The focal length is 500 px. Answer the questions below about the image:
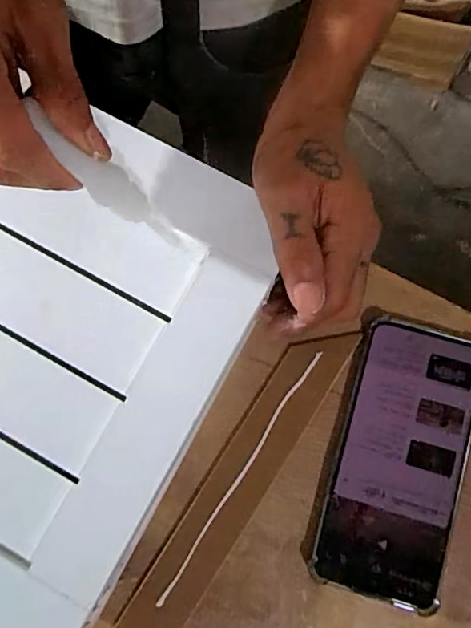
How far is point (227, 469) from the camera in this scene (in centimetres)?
31.8

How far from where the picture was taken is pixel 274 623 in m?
0.31

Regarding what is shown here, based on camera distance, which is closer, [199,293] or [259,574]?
[199,293]

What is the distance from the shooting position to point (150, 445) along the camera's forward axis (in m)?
0.27

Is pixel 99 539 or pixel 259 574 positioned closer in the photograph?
pixel 99 539

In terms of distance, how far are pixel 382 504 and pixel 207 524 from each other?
0.353 feet

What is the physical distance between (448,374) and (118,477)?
0.21m

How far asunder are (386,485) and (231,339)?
0.438 ft

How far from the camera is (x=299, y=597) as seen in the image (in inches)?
12.17

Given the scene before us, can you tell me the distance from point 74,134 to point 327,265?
0.457 feet

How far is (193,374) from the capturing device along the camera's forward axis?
269 millimetres

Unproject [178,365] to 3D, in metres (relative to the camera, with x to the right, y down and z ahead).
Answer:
(-0.031, 0.028, 0.271)

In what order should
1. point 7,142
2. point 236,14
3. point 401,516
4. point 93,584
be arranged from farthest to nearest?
point 236,14, point 401,516, point 93,584, point 7,142

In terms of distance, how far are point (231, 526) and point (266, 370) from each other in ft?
0.32

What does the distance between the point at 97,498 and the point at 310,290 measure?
155 millimetres

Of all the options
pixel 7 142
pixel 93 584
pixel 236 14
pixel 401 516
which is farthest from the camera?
pixel 236 14

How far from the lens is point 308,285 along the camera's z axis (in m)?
0.26

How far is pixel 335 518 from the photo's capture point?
303mm

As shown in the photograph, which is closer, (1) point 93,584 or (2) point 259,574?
(1) point 93,584

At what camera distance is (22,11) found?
0.20 metres

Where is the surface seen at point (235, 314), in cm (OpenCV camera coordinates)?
(0.0, 0.0, 27.4)

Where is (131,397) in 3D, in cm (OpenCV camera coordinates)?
(-5.5, 4.5, 27.0)

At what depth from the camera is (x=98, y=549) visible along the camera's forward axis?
0.26m
